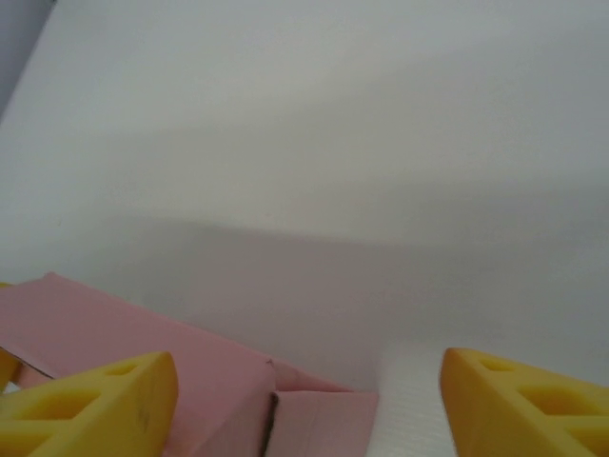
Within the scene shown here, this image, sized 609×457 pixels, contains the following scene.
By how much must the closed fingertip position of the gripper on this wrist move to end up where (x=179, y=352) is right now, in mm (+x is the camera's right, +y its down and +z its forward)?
(-45, 8, 36)

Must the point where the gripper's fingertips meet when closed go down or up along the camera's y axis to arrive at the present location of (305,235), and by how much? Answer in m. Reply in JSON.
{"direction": "up", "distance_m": 0.031}

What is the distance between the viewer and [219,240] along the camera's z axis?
0.274m

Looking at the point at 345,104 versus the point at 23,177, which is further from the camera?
the point at 23,177

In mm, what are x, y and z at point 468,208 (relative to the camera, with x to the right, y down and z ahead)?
(87, -11, 198)

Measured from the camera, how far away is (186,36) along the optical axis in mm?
393

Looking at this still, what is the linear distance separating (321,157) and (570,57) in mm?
151

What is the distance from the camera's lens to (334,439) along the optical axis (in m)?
0.148

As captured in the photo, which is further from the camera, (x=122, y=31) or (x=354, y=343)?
(x=122, y=31)

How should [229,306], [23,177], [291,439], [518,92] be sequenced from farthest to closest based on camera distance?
[23,177]
[229,306]
[518,92]
[291,439]

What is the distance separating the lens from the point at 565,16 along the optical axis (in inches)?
8.18

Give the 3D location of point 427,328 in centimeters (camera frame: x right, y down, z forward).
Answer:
(6.1, 5.1, 18.8)

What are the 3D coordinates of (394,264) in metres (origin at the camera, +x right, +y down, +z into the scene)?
(0.049, 0.020, 0.207)

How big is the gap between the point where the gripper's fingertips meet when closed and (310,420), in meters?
0.048

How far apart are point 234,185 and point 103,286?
0.151 meters

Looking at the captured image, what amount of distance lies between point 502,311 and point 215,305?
0.578ft

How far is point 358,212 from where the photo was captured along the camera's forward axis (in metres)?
0.228

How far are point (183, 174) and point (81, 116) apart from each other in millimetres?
228

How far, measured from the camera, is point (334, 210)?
0.775 ft

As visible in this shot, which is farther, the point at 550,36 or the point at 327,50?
the point at 327,50

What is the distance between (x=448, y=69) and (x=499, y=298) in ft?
0.473

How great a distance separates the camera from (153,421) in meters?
0.082

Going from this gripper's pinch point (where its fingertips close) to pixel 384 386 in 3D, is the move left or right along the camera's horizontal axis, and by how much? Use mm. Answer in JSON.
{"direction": "right", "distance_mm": 39}

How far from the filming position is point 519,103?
0.668 ft

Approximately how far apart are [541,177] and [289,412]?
6.50 inches

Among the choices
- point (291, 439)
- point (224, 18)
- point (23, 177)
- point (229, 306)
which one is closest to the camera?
point (291, 439)

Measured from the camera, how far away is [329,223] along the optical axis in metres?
0.235
